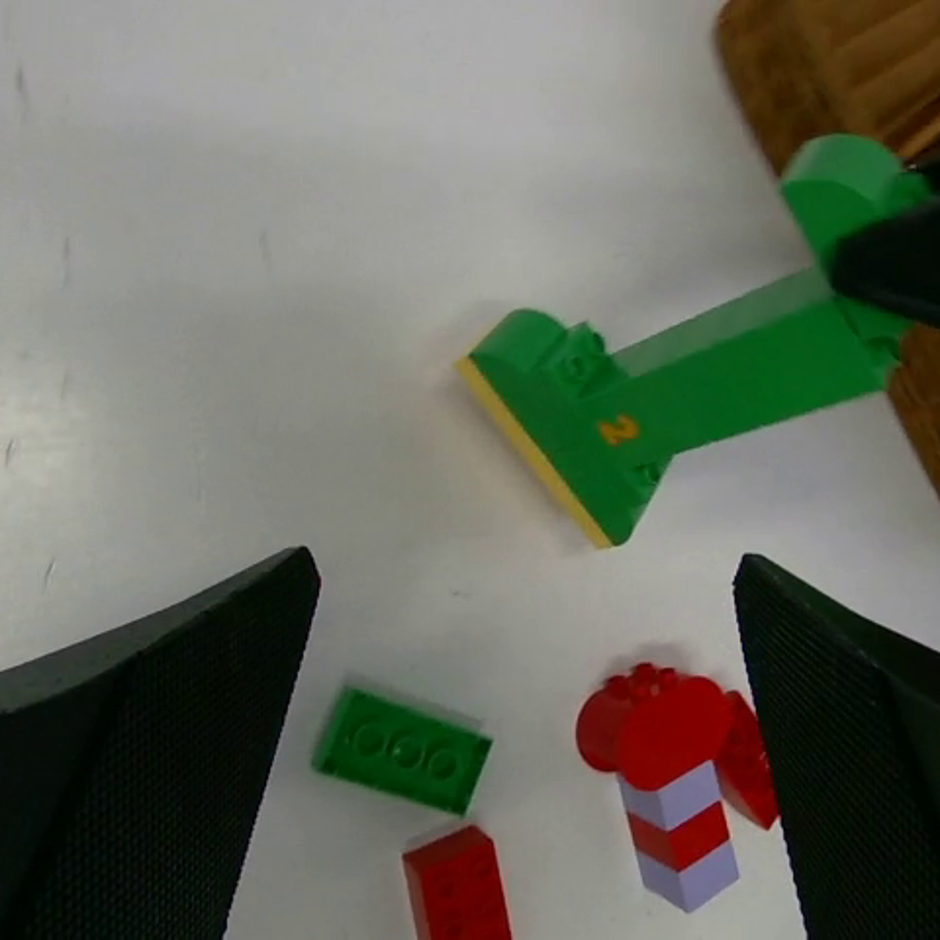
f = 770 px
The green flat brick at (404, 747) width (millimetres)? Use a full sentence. Measured across, the green flat brick at (404, 747) comes to 33 millimetres.
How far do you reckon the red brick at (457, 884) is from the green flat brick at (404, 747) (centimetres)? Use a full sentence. The Euclidean distance from the red brick at (457, 884) to the green flat brick at (404, 747) measures 5.3 centimetres.
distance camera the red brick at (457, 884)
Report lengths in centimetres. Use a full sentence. Along the camera's viewing axis, the red brick at (457, 884) is 28.0 centimetres out.
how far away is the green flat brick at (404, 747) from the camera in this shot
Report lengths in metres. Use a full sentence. Looking through the camera, the green flat brick at (404, 747) is about 0.288 metres away.
